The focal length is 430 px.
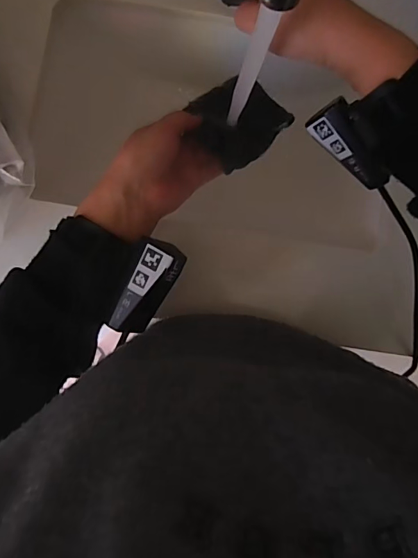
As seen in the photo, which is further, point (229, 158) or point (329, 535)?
point (229, 158)

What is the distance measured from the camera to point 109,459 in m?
0.193

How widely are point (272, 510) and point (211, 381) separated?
66 millimetres

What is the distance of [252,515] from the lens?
0.621 ft

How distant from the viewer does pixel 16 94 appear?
1.185 ft

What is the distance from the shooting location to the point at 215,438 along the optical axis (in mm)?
212

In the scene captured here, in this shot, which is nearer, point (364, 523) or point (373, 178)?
point (364, 523)

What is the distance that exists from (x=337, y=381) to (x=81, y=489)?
149 mm

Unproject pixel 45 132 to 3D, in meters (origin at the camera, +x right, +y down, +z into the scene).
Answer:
(-0.159, -0.142, 0.397)

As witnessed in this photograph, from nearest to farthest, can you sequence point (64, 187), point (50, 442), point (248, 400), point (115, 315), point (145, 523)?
1. point (145, 523)
2. point (50, 442)
3. point (248, 400)
4. point (115, 315)
5. point (64, 187)

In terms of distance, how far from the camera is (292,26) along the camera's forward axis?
0.253 metres

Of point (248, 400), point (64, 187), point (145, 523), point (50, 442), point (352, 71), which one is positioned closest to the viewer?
point (145, 523)

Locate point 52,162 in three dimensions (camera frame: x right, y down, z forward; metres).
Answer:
(-0.155, -0.116, 0.411)

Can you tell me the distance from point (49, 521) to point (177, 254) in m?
0.170

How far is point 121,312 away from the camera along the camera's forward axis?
12.08 inches

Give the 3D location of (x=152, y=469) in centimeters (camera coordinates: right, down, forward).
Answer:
(-2.4, 7.7, 19.2)

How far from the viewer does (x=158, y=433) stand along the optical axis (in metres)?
0.206

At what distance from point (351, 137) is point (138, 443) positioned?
239mm

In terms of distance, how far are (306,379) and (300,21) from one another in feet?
0.698

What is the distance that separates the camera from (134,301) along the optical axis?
30.5cm

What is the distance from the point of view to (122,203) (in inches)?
12.22

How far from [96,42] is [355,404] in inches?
15.41

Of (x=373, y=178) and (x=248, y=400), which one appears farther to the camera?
(x=373, y=178)
